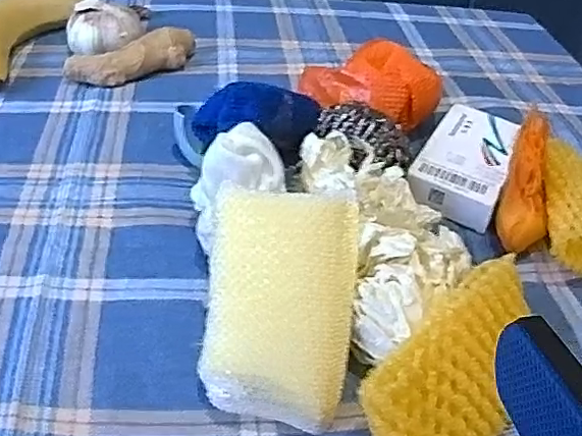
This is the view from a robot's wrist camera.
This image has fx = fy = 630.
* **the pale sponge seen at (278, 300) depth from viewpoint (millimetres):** 215
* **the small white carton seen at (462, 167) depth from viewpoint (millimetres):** 319
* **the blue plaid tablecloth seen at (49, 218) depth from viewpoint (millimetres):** 299
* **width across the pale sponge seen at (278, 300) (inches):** 2.0
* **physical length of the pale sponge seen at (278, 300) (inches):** 3.3
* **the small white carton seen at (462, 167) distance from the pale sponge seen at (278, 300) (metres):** 0.152
